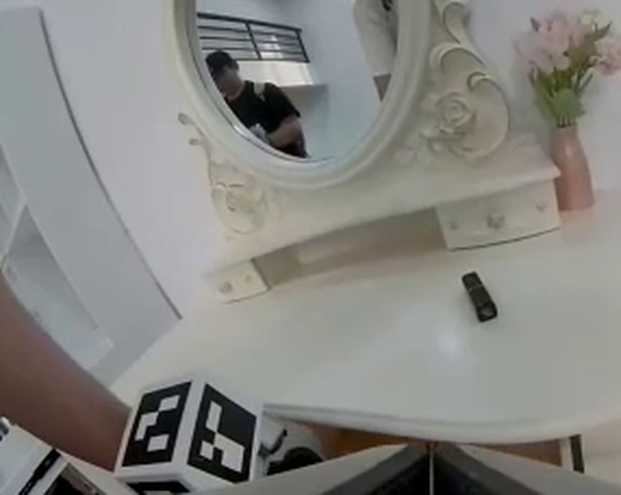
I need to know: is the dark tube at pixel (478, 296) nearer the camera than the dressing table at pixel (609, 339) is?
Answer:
No
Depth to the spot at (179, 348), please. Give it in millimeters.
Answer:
I'd say 683mm.
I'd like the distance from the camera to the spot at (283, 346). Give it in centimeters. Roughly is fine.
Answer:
46cm.
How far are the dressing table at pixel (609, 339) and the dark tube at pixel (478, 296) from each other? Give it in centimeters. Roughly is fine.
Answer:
That's roughly 14cm.
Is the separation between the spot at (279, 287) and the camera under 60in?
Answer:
Yes
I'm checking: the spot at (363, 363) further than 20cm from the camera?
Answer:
Yes
